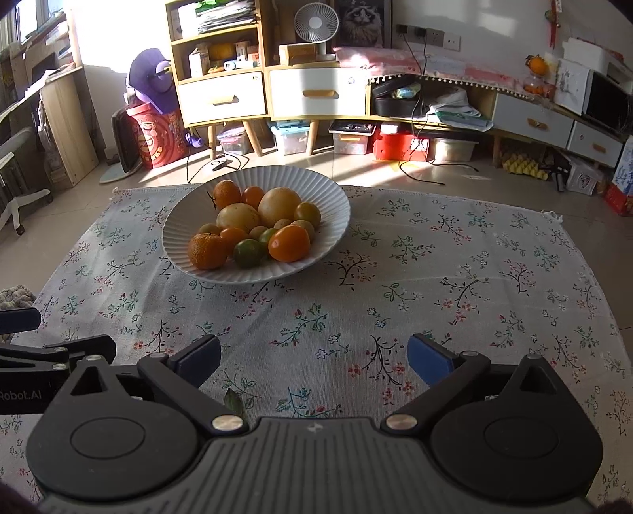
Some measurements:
- Quick one: depth of the white ribbed bowl near 336,225?
- 0.295 meters
- How far would I have to move to get from the floral cloth near 435,276 to the white ribbed bowl near 336,225 in a straight line?
- 0.115 meters
- Ranking the spot at 264,388 and the floral cloth near 435,276 by distance from the camera, which comes out farther?
- the floral cloth near 435,276
- What's the depth to the spot at 213,156?
- 1.205 meters
- How much distance separates the camera from the spot at 198,431?
- 0.055 meters
- Looking from the camera, how much further away is the spot at 372,324 than the spot at 424,349?
- 0.135 meters
- distance camera the spot at 291,375
- 0.220 meters
